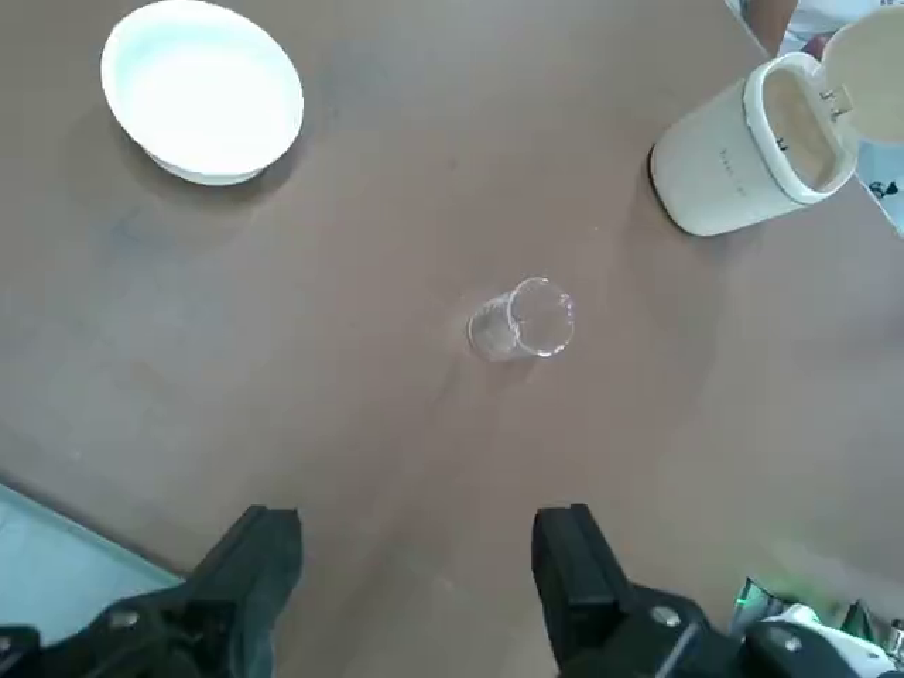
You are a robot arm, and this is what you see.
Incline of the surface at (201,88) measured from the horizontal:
6°
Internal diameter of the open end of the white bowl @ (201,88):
11 centimeters
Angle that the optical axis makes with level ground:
63°
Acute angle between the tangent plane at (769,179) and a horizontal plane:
89°
